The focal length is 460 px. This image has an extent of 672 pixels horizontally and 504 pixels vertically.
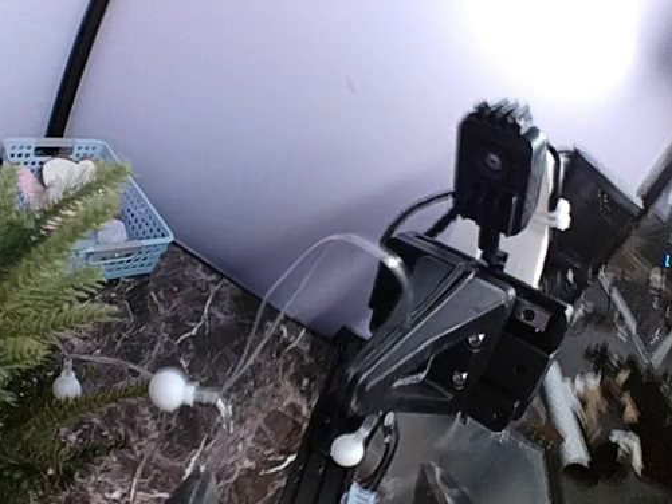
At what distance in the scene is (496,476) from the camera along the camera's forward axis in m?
0.751

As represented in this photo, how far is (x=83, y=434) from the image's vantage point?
0.432 m

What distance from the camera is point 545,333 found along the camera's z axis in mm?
193

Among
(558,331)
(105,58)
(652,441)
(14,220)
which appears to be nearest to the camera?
(14,220)

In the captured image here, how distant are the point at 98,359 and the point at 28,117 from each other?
54.4 centimetres

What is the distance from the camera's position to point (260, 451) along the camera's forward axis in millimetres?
555

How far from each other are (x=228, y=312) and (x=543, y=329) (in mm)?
609

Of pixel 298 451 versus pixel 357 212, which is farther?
pixel 357 212

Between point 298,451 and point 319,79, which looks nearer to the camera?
point 298,451

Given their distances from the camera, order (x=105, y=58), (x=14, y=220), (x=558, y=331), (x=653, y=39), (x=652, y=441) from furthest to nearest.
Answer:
1. (x=652, y=441)
2. (x=105, y=58)
3. (x=653, y=39)
4. (x=558, y=331)
5. (x=14, y=220)

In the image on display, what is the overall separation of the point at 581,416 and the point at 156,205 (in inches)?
125.45

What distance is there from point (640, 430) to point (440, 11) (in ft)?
12.329

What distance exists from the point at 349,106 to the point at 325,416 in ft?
1.599

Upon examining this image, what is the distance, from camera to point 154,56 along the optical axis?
74.4cm

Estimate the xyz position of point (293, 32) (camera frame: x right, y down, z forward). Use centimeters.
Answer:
(-6.6, -35.6, 68.7)

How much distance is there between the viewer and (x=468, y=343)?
7.43 inches

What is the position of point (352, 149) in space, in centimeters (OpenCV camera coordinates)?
(2.7, -16.9, 74.7)

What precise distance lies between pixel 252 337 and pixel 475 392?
0.552m

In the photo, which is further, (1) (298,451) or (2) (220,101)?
(2) (220,101)

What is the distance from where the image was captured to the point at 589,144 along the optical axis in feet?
2.156

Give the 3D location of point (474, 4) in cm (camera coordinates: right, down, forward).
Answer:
(21.6, -37.5, 61.4)

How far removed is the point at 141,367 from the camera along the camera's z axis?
550 millimetres

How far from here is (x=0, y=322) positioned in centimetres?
12.2
